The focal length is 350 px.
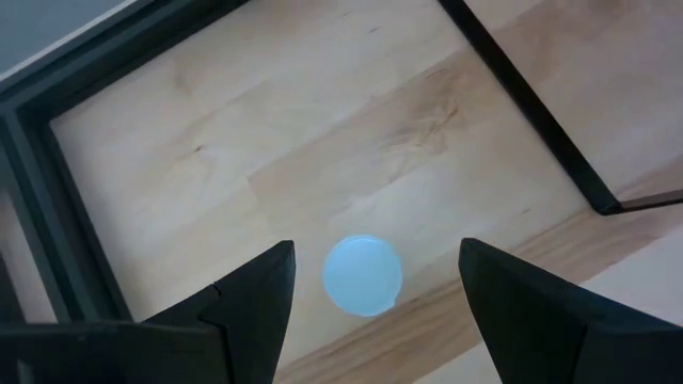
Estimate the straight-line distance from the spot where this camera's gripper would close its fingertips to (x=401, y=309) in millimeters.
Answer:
73

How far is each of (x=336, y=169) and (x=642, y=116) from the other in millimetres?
158

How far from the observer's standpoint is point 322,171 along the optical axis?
18.5 cm

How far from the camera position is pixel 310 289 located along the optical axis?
175 millimetres

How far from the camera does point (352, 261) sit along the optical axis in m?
0.114

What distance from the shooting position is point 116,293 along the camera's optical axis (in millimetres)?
182

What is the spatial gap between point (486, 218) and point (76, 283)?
0.681 feet

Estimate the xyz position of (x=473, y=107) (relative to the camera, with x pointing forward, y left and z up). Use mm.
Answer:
(182, -68, 47)

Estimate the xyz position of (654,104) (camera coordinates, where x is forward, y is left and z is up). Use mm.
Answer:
(174, -157, 46)

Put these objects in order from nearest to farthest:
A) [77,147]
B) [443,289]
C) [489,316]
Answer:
[489,316] < [443,289] < [77,147]

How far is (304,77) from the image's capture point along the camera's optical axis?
195 mm

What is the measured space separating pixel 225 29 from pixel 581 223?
0.221 meters

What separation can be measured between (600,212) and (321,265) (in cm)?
14.0

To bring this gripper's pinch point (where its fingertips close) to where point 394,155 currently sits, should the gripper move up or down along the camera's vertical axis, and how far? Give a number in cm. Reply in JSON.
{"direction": "up", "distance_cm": 4.0}

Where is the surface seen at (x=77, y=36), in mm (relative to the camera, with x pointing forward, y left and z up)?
(189, 148, 88)

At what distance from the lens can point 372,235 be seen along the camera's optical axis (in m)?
0.176

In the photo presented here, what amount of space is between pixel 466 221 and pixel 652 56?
0.428 feet

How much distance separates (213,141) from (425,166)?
4.61 inches

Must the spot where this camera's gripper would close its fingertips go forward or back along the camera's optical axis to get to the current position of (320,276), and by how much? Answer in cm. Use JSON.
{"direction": "forward", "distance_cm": 6.6}

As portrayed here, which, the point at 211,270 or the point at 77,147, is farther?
the point at 77,147

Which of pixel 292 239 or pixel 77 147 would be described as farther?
pixel 77 147

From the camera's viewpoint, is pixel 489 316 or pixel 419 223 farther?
pixel 419 223

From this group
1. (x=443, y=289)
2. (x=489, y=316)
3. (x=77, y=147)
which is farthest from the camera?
(x=77, y=147)

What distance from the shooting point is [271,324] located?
0.082m

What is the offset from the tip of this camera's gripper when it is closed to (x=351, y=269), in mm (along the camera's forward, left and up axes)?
(4, 8, -5)

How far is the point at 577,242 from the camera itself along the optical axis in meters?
0.166

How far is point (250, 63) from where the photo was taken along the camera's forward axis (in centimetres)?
19.9
